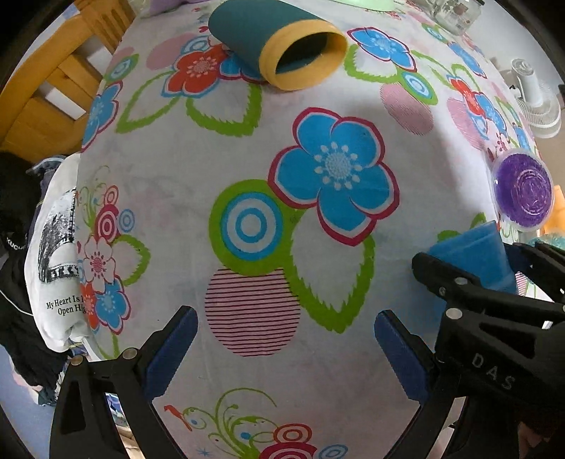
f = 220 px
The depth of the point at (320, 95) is 131 millimetres.
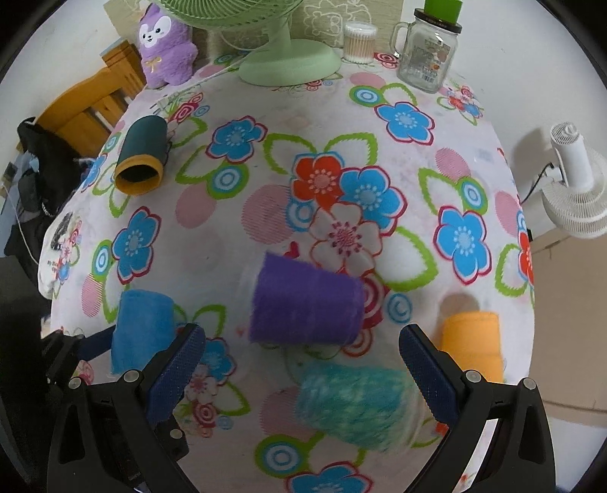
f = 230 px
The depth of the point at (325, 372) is 141 millimetres.
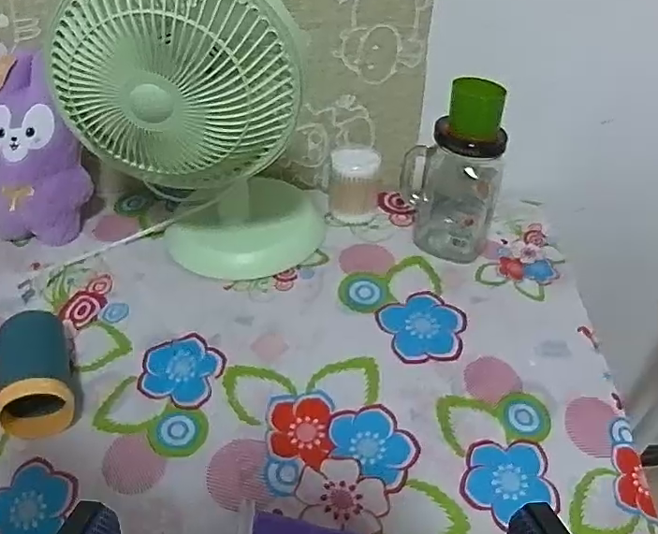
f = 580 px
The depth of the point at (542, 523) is 97 millimetres.
